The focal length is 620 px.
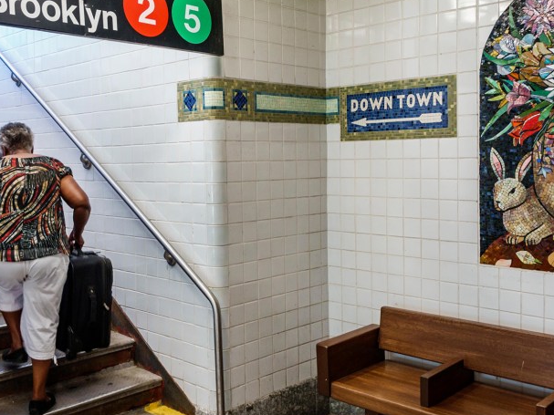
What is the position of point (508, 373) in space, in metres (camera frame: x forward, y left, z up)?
(3.29, -1.22, -0.87)

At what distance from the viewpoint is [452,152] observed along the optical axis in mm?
3550

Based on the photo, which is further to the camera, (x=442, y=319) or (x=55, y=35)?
(x=55, y=35)

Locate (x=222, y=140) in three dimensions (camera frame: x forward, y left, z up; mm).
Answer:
(3505, 314, 387)

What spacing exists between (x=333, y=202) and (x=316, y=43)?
1074mm

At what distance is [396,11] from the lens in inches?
147

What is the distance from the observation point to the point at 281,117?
12.7 ft

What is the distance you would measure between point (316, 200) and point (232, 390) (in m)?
1.34

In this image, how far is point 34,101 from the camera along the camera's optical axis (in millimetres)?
4673

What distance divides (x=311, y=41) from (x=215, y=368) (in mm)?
2160

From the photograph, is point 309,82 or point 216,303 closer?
point 216,303

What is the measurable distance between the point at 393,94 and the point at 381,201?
0.67 m

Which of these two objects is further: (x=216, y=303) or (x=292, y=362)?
(x=292, y=362)

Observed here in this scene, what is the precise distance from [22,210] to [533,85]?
274cm

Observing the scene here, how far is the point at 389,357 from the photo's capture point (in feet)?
12.8

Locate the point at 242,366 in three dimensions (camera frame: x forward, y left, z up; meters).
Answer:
(3.70, 0.21, -0.94)

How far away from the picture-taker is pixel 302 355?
4091mm

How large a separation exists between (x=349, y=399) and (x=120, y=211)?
6.18 feet

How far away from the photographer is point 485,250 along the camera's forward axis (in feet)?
11.4

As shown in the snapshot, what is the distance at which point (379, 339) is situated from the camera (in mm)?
3825

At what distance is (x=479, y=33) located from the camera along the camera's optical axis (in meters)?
3.41
